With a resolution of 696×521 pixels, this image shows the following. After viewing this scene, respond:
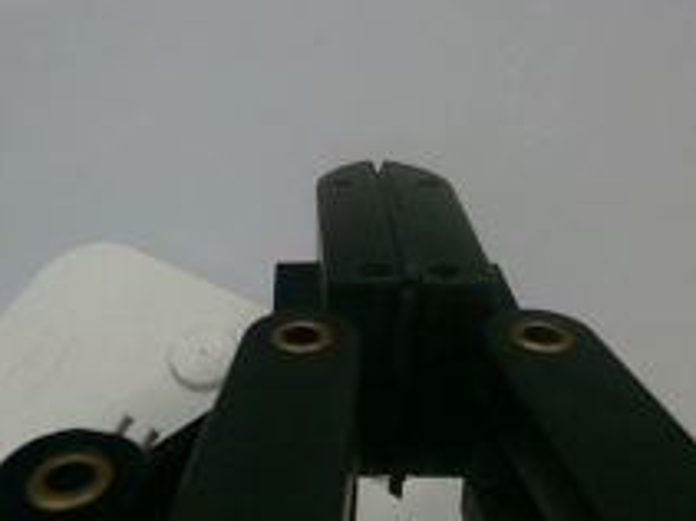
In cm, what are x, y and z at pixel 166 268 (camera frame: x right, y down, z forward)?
(-4.2, 0.2, 16.6)

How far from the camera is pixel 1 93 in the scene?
0.802 feet

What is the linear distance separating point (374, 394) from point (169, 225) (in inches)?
5.51

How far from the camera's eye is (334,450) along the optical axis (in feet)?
0.20

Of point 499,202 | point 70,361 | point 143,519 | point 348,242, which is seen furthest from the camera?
point 499,202

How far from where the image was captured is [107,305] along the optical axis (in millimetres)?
160

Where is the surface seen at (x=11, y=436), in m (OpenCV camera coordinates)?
(-0.068, 0.036, 0.142)

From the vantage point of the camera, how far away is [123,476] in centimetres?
6.0

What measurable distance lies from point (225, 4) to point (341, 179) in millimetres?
191

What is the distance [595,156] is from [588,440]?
0.600 feet

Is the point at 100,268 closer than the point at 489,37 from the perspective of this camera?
Yes

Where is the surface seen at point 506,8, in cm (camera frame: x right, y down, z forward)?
(6.0, -9.6, 27.3)

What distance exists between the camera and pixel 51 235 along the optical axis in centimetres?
20.9

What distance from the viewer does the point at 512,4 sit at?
27.5cm

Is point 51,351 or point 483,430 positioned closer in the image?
point 483,430

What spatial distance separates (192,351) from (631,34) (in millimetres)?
205

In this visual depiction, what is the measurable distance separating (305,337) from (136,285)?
96mm

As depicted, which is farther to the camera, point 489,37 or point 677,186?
point 489,37

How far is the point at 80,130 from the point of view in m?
0.23

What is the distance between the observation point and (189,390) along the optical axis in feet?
0.49

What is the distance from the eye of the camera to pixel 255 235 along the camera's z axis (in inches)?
8.25

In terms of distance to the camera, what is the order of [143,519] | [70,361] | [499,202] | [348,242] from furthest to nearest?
[499,202]
[70,361]
[348,242]
[143,519]

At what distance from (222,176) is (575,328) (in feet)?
0.53
